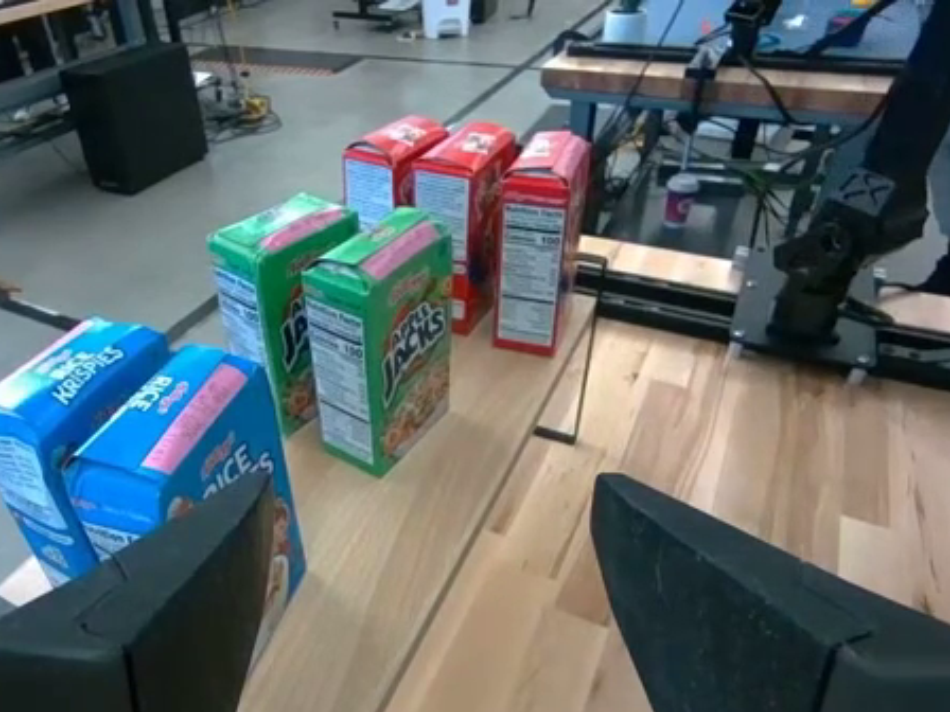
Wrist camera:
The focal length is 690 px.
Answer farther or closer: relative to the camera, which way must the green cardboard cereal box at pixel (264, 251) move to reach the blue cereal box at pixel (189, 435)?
Closer
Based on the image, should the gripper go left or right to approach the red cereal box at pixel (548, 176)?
Right
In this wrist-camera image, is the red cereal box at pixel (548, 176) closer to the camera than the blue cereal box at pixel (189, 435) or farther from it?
Farther
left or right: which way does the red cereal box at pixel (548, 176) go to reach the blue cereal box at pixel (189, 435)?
Left
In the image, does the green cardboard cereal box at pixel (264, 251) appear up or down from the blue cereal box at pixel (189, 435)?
Up
